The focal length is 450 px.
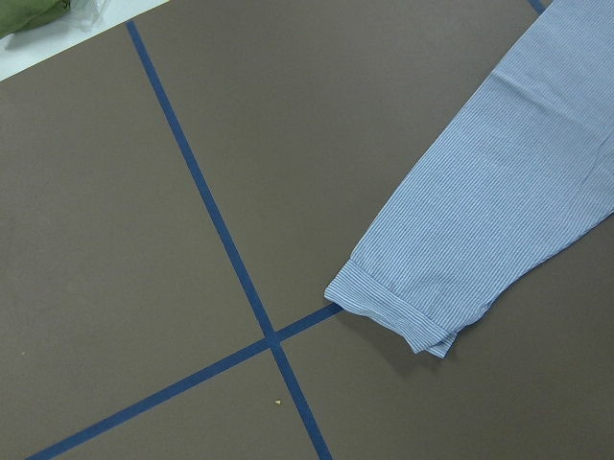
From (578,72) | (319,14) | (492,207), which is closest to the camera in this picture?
(492,207)

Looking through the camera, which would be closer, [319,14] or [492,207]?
[492,207]

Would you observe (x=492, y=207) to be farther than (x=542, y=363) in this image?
Yes

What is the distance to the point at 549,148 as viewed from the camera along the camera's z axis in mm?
428

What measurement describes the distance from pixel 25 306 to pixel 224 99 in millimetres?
286

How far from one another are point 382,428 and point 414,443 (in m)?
0.029

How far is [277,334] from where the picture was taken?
40.4 centimetres

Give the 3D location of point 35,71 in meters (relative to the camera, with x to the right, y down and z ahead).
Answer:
(-0.308, -0.183, 0.504)

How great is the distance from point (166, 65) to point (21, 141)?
0.176m

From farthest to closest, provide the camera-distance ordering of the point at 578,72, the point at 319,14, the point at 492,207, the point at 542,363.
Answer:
the point at 319,14, the point at 578,72, the point at 492,207, the point at 542,363

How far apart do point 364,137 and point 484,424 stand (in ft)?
0.924

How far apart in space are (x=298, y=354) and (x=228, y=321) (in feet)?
0.233

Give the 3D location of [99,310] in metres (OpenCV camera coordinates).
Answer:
(-0.198, 0.075, 0.424)

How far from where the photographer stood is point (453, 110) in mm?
447

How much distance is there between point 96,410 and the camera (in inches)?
15.73

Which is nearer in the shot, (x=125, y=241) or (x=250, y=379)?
(x=250, y=379)

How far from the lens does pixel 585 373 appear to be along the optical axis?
374mm

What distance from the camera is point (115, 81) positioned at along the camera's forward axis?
1.610 feet

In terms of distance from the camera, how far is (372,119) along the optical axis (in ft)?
1.485

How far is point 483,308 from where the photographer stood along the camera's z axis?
39.0 cm

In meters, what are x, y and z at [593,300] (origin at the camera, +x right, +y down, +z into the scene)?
(0.250, 0.059, 0.389)

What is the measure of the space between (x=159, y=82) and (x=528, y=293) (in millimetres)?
427

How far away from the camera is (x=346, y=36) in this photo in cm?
48.1
